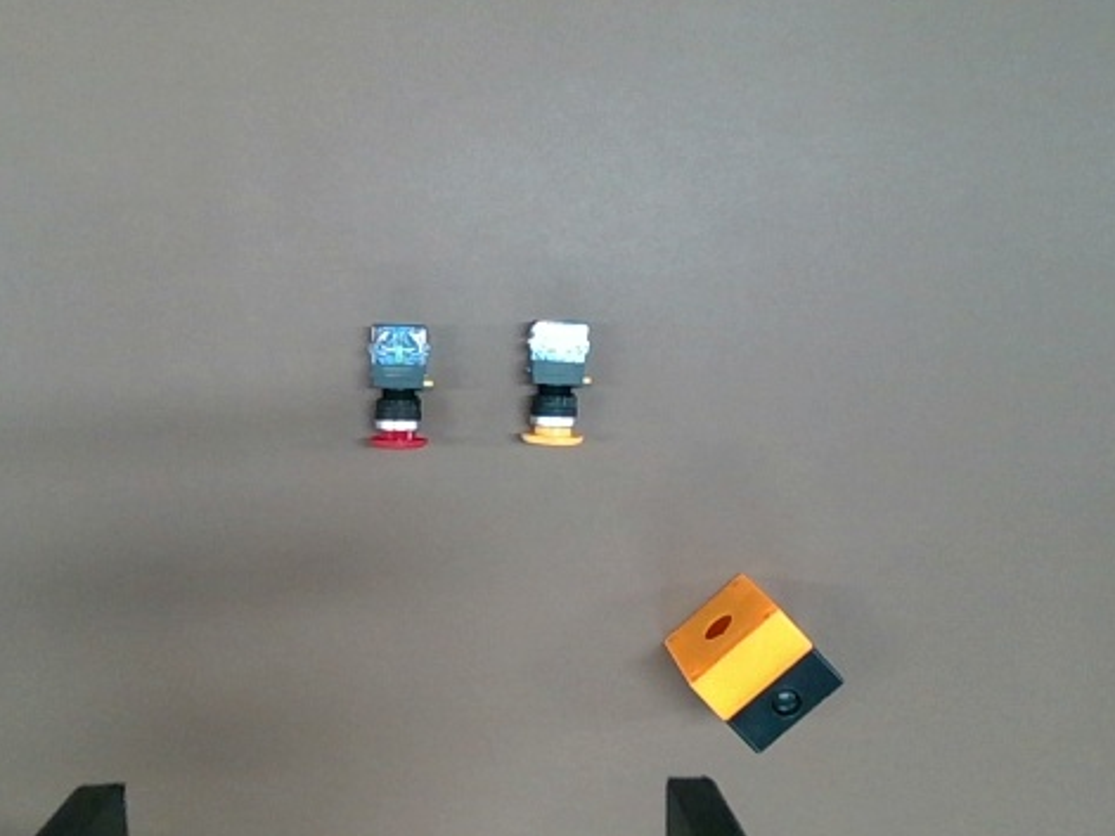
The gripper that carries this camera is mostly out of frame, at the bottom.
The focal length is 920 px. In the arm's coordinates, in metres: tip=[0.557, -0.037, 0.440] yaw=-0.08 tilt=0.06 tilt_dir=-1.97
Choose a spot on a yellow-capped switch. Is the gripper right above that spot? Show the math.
Yellow-capped switch: pixel (749, 661)
Where the gripper would land: (446, 441)
Gap right in the picture ≈ 0.181 m
Gap up in the picture ≈ -0.126 m
Picture right, in the arm's axes = (cos(yaw), sin(yaw)) = (cos(-0.08), sin(-0.08)) = (0.997, -0.080)
Picture up, in the arm's axes = (-sin(yaw), cos(yaw)) = (0.080, 0.997)
Move = gap right × picture right + gap up × picture up = 0.181 × (0.997, -0.080) + (-0.126) × (0.080, 0.997) = (0.170, -0.140) m
Goal = tip + move = (0.557, -0.037) + (0.170, -0.140) = (0.727, -0.177) m
Length of the move = √(0.170² + (-0.140)²) = 0.220 m
Lined up (within 0.02 m)? 0.220 ≥ 0.02, so no
